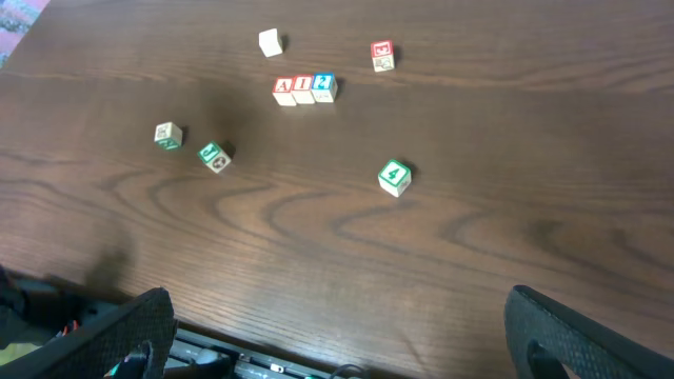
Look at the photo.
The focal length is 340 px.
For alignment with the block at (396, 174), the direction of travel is right.
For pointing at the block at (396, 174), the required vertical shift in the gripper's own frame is down.
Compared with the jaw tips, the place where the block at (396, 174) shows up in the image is higher.
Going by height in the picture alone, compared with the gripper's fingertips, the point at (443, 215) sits higher.
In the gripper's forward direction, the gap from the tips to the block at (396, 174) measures 31.2cm.
